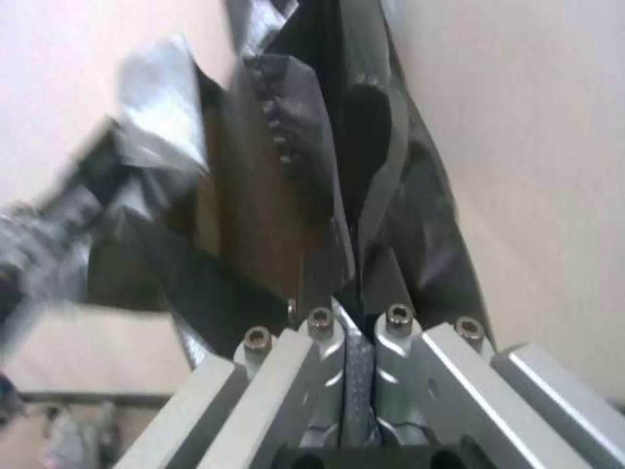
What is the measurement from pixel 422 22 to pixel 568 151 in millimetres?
214

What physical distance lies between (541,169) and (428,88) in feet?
0.54

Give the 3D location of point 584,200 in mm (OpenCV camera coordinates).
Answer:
(345, -31, 398)

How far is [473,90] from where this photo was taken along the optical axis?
38.1 cm

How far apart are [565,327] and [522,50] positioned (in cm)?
33.3

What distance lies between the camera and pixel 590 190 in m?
0.39

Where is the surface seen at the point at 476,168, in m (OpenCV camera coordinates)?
(0.219, -0.065, 0.423)

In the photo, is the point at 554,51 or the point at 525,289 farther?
the point at 525,289

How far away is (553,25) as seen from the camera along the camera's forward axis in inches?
13.07

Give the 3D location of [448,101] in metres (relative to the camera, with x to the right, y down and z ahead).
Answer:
(0.169, -0.124, 0.395)

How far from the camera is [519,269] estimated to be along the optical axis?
18.48 inches

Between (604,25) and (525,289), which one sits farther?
(525,289)

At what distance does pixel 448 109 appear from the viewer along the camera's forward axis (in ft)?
1.31

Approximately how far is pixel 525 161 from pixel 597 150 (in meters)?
0.07

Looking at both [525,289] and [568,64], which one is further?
[525,289]

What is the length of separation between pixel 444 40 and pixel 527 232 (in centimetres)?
23.7

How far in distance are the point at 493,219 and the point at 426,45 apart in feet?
0.69

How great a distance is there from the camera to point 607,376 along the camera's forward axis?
1.620ft

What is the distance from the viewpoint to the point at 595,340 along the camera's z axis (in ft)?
1.56

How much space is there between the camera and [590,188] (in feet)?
1.28

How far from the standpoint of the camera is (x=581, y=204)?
403 mm
